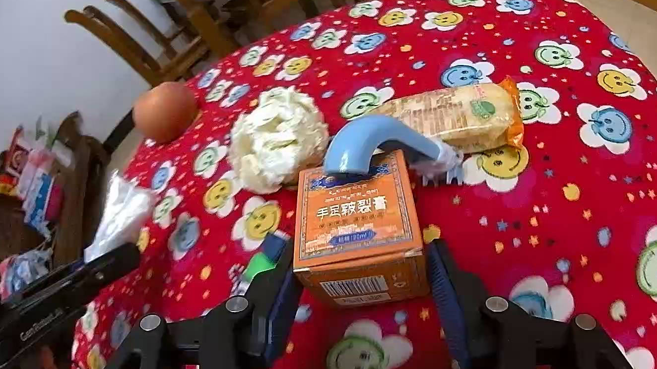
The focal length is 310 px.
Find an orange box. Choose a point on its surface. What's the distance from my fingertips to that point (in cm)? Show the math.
Where the fingertips would meet: at (372, 251), depth ≈ 12.9 cm
Orange box: at (359, 246), depth ≈ 9.7 cm
Forward = object depth - fingertip depth = 9.7 - 12.9 = -3.2 cm
Right of the fingertips ≈ -0.5 cm
Down from the fingertips ≈ -1.1 cm
Straight-line distance = √(forward² + right² + down²) = √((-3.2)² + (-0.5)² + (-1.1)²) = 3.4 cm
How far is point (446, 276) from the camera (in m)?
0.087
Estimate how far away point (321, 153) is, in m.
0.170
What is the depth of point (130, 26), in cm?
135.7
